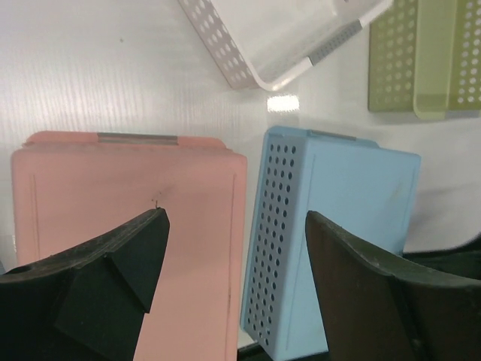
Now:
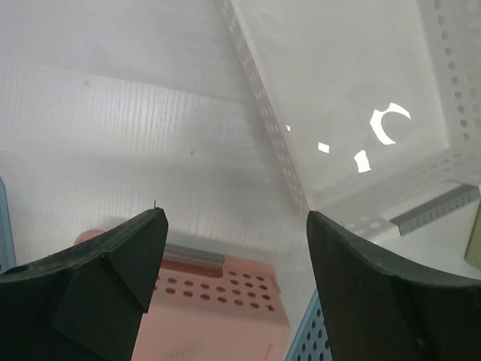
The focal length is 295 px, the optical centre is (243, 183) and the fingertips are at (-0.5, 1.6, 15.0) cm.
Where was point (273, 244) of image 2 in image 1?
[216, 118]
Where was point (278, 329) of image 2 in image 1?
[237, 160]
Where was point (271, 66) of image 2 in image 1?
out of view
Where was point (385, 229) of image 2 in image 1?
[299, 61]
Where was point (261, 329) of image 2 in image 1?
[223, 162]
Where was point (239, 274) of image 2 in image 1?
[194, 146]
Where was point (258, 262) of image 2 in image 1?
[208, 137]
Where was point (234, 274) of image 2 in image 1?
[190, 147]
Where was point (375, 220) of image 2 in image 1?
[291, 62]
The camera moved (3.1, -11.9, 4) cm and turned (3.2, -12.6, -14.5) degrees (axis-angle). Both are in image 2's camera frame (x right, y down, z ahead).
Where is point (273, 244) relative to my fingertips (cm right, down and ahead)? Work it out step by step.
In image 1: (216, 118)
Lens distortion: small
Corrected for the turn = (216, 118) rotated by (-3.2, 12.6, 14.5) degrees = (296, 138)
Disparity in y = 138 - 244 = -106 px
Pixels from centre = 138 - 183 = -45 px
Depth = (focal length * move down - pixels from centre * move ahead) / disparity = (295 * (-11.9) - (-45) * 4) / (-106) = (-3510.5 - (-180)) / (-106) = -3330.5 / (-106) = 31.4 cm
Right of the camera = (x - centre x) * depth / focal length = (273 - 243) * 31.4 / 295 = 3.2 cm
Down from the camera = (y - centre y) * depth / focal length = (244 - 183) * 31.4 / 295 = 6.5 cm
From the fingertips = (right, down, depth) - fingertips = (3.2, 6.5, 31.4) - (-0.5, 1.6, 15.0) = (3.7, 4.9, 16.4) cm
Is that point where the fingertips would close? no
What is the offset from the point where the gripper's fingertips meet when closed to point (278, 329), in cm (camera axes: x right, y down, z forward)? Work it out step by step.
In image 1: (237, 160)
Lens distortion: small
Corrected for the turn = (237, 160) rotated by (-3.2, 12.6, 14.5) degrees = (306, 184)
Disparity in y = 184 - 329 = -145 px
Pixels from centre = 184 - 183 = 1 px
Depth = (focal length * move down - pixels from centre * move ahead) / disparity = (295 * (-11.9) - 1 * 4) / (-145) = (-3510.5 - 4) / (-145) = -3514.5 / (-145) = 24.2 cm
Right of the camera = (x - centre x) * depth / focal length = (278 - 243) * 24.2 / 295 = 2.9 cm
Down from the camera = (y - centre y) * depth / focal length = (329 - 183) * 24.2 / 295 = 12.0 cm
From the fingertips = (right, down, depth) - fingertips = (2.9, 12.0, 24.2) - (-0.5, 1.6, 15.0) = (3.4, 10.4, 9.2) cm
Is that point where the fingertips would close? no
